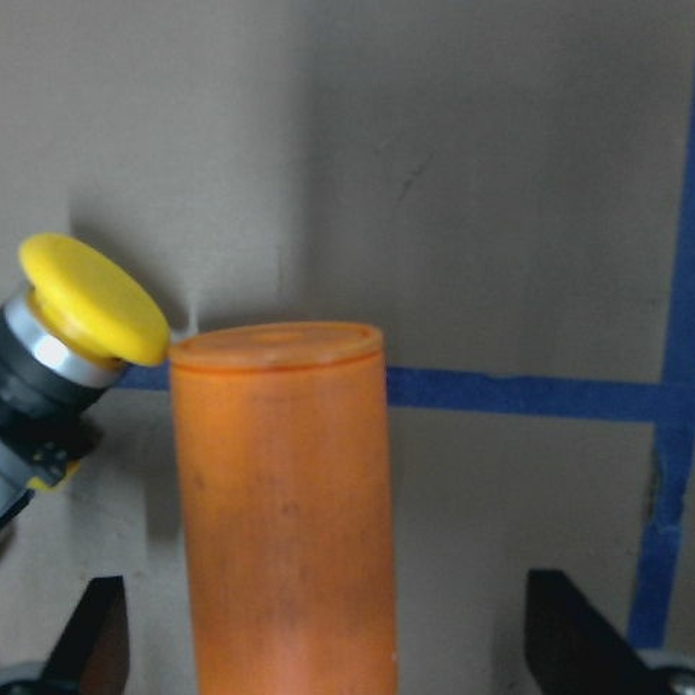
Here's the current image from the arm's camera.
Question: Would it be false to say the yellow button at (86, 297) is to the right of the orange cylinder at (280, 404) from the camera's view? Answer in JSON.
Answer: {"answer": "yes"}

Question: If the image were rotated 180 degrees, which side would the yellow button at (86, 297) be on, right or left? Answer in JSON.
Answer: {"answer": "right"}

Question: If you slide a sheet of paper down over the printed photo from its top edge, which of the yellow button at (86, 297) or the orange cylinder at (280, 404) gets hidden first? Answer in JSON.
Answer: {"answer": "the yellow button"}

